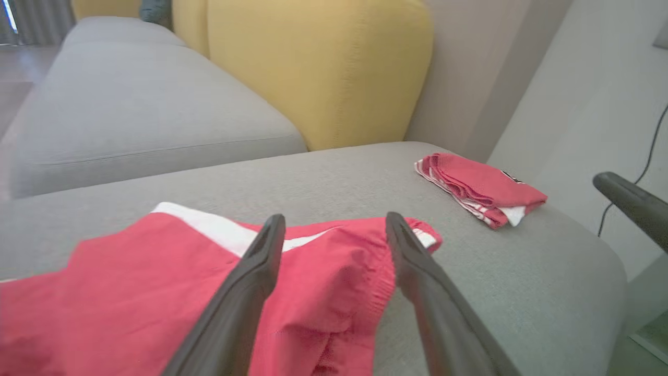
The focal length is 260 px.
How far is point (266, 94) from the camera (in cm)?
84.8
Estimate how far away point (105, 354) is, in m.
0.121
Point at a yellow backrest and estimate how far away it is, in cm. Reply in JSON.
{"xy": [323, 68], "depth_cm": 60.7}
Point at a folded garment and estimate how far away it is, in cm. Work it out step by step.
Pixel: (480, 185)
Endpoints: (419, 160), (525, 214)
Span in the image = sqrt((525 - 419)^2 + (214 - 160)^2) = 119 px
Real span: about 18.6 cm
Depth = focal length * real span / span in the image = 260 * 18.6 / 119 = 40.6 cm
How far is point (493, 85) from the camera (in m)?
0.615
